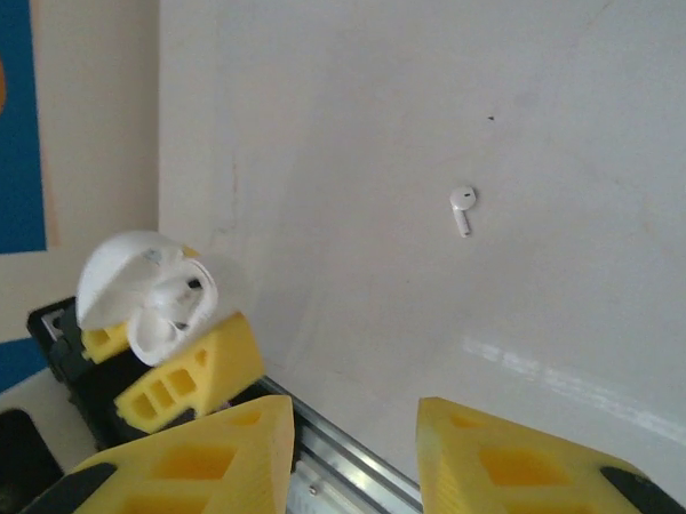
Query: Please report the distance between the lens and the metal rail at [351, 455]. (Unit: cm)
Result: Approximately 40.8 cm.
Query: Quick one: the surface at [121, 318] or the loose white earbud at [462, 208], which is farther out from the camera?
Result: The loose white earbud at [462, 208].
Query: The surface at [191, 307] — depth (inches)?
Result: Approximately 5.6 in.
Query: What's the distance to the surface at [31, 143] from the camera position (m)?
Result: Approximately 0.575 m.
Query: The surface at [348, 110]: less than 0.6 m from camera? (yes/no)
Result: Yes.
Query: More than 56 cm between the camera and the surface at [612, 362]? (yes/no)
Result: No.
